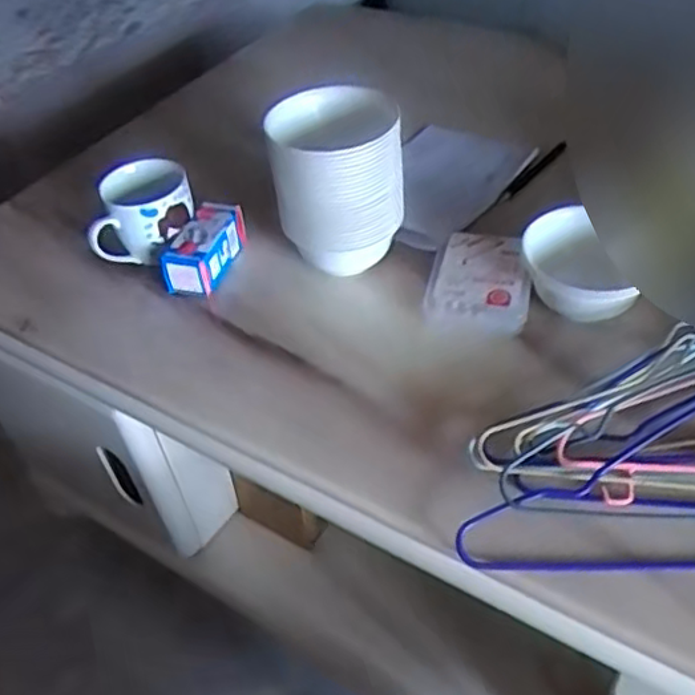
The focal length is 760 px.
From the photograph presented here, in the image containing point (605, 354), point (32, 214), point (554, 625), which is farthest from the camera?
point (32, 214)

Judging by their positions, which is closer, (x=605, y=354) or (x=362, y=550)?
(x=605, y=354)

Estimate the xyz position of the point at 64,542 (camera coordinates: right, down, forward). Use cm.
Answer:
(-38.8, 26.8, 103.5)

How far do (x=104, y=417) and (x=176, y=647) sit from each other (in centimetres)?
38.0

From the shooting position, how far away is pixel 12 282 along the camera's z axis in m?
0.756

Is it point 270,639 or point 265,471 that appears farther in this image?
point 270,639

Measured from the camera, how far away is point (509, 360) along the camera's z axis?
61.0cm

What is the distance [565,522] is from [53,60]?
104.9 cm

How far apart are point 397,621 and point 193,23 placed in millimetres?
1032

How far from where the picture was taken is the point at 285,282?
691 mm

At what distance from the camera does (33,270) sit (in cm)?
76.0

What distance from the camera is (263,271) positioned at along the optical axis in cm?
70.4

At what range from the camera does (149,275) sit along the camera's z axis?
747 millimetres

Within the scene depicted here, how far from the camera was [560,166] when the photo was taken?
821mm

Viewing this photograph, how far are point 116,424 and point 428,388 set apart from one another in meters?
0.302

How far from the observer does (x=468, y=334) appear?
0.645 meters

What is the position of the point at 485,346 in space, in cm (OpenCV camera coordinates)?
(11.5, -0.1, 63.2)

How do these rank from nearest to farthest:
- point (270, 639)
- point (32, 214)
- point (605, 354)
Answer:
point (605, 354), point (32, 214), point (270, 639)

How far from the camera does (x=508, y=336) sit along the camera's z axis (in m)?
0.641

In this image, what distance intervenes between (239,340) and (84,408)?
18.7cm

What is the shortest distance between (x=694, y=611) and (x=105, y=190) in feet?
1.960

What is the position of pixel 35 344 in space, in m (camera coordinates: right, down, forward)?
(-0.290, -0.002, 0.702)

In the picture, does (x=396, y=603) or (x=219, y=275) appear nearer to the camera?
(x=219, y=275)
